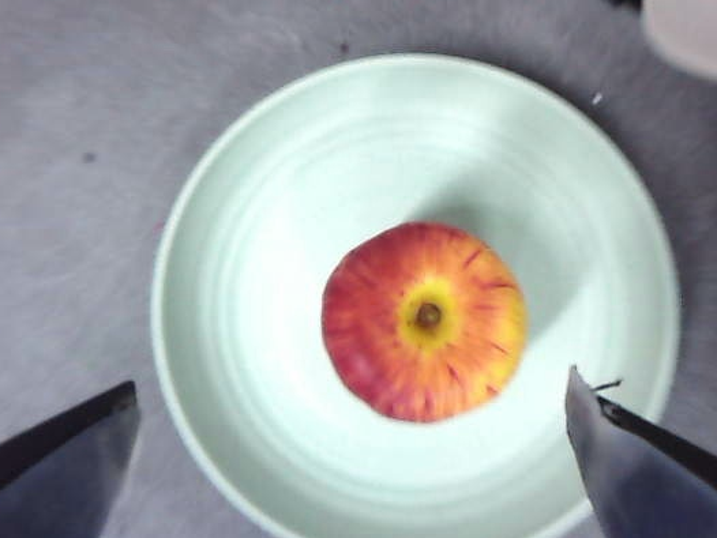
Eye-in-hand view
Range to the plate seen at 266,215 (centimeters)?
25.8 centimeters
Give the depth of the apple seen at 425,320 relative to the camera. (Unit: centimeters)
19.3 centimeters
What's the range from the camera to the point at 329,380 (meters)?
0.263 meters
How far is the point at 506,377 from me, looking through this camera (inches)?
7.6 inches
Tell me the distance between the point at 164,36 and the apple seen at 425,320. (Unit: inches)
6.9 inches
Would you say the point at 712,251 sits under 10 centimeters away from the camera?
no
